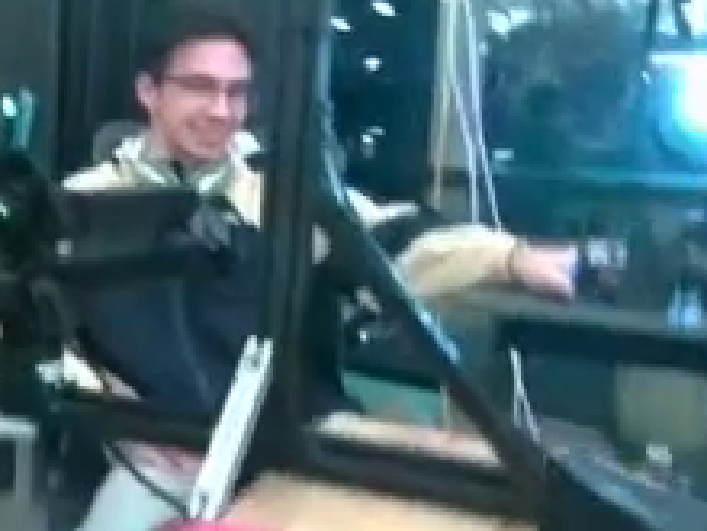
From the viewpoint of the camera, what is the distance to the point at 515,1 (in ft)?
11.528

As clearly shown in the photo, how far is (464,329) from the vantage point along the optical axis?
135.7cm

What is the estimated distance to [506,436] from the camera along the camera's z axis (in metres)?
0.805

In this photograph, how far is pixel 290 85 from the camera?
31.02 inches

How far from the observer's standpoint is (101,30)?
2606mm

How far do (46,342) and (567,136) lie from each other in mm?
2819

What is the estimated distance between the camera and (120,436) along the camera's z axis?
2.892 ft

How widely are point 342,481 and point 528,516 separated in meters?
0.141

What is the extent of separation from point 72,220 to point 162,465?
23.0cm

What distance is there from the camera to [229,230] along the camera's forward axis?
920mm

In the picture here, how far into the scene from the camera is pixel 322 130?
80.4 centimetres

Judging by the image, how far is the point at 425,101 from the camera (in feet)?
11.613

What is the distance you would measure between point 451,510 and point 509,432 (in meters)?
0.072

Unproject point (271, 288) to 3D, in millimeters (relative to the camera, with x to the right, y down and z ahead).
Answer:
(-66, 18, 809)

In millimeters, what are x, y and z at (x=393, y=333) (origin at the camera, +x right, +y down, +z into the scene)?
(27, 54, 841)

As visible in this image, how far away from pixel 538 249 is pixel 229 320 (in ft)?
1.826

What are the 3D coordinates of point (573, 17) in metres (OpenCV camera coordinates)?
(0.667, -0.774, 3.491)
